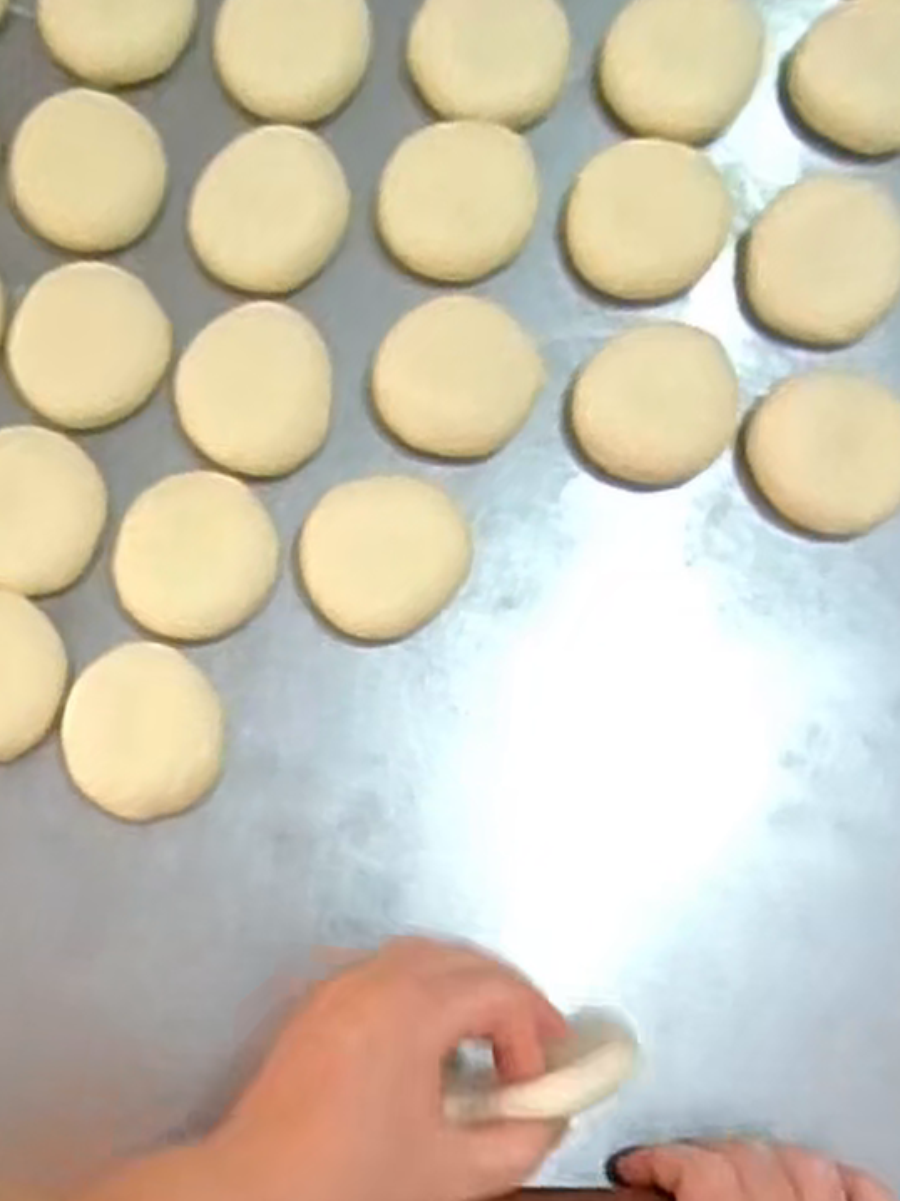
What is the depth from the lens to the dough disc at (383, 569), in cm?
53.3
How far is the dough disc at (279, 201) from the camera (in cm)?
54.5
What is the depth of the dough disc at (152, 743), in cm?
52.9
